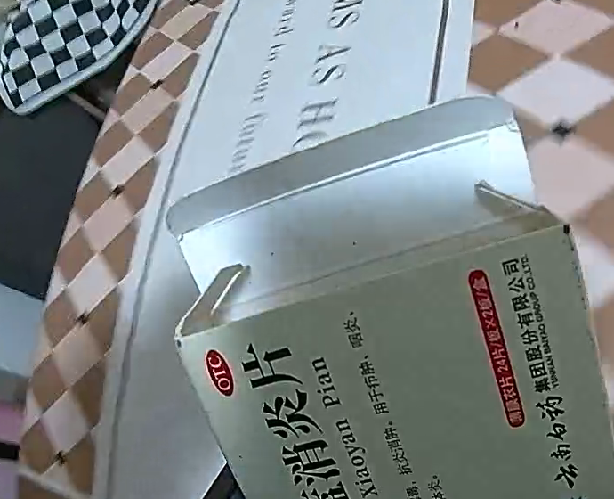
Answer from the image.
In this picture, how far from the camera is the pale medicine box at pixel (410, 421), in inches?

3.4 in or so.

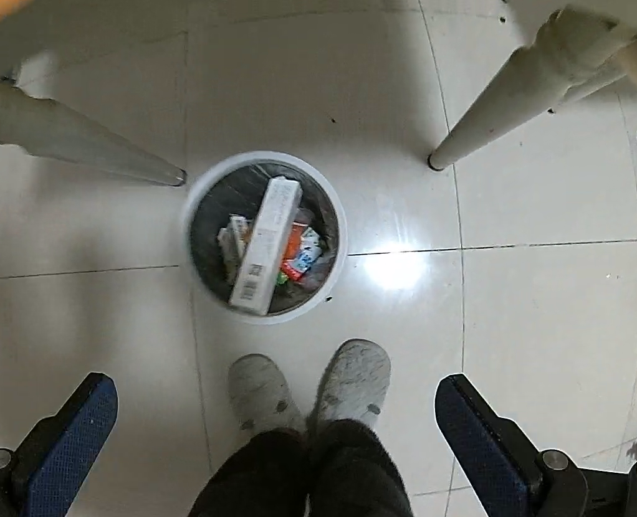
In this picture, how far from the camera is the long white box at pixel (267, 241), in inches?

21.3 in or so.

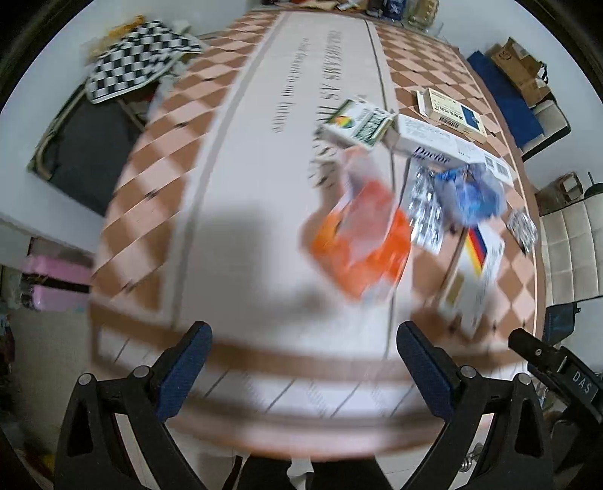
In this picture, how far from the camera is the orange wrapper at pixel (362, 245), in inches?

7.2 in or so.

